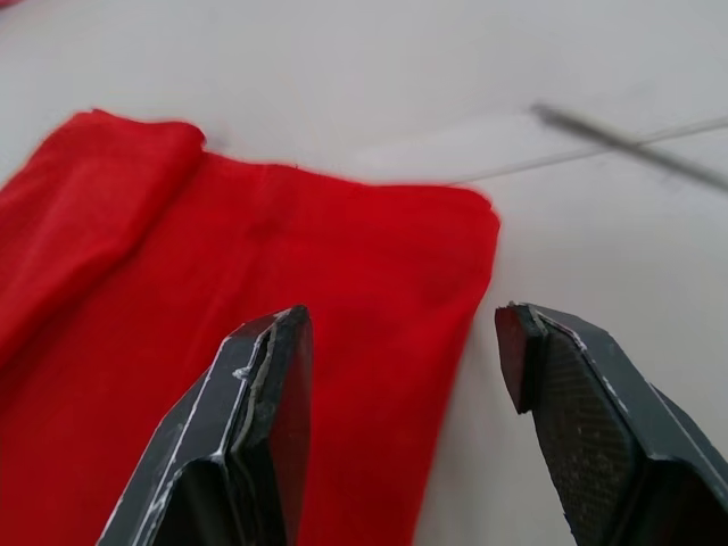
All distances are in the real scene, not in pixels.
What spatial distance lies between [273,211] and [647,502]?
0.137 meters

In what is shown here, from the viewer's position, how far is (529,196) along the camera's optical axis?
5.14 inches

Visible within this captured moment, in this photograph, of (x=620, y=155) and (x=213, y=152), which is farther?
(x=213, y=152)

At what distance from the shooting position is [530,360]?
3.25 inches

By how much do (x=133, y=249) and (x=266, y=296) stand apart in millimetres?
57

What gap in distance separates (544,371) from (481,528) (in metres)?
0.033

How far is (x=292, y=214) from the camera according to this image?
6.16 inches

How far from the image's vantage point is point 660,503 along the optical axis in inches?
2.27

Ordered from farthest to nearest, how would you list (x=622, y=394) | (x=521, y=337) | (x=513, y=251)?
(x=513, y=251) → (x=521, y=337) → (x=622, y=394)

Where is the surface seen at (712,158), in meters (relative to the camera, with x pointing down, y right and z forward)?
(-0.032, 0.099, 0.124)

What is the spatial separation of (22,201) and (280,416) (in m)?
0.175

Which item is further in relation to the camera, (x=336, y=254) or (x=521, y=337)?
(x=336, y=254)

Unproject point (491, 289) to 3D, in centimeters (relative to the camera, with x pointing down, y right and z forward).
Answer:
(0.5, 3.4, 11.7)

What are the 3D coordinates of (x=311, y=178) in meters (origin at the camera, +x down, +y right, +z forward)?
(-0.035, -0.019, 0.165)

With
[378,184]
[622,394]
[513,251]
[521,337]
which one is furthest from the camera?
[378,184]

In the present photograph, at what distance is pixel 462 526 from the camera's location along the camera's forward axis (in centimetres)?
8.6

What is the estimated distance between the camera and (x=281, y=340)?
7.3 cm

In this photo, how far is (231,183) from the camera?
0.551ft

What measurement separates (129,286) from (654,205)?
16.1cm

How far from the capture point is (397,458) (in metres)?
0.100

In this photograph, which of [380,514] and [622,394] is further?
[380,514]

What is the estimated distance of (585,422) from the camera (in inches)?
2.65

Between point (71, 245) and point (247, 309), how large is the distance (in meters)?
0.076
